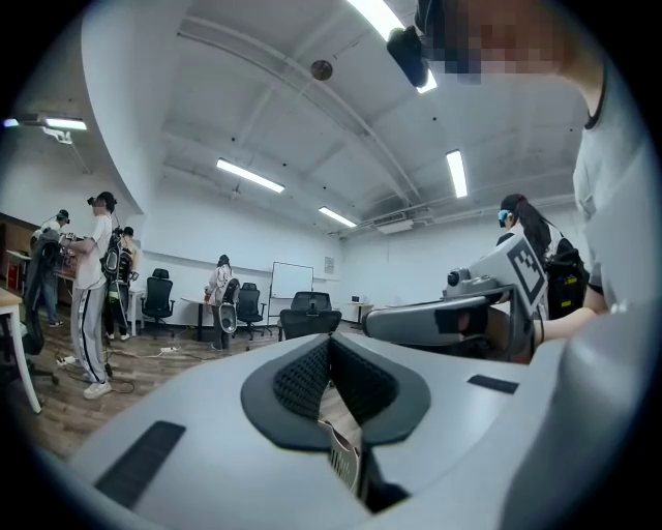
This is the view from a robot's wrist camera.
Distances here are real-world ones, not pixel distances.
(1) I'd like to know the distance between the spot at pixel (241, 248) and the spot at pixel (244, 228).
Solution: 0.47 m
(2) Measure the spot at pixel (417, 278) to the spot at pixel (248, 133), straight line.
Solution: 4.49 m
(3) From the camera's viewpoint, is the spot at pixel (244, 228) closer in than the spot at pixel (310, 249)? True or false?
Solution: True
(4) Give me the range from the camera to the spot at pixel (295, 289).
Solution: 3.68 m
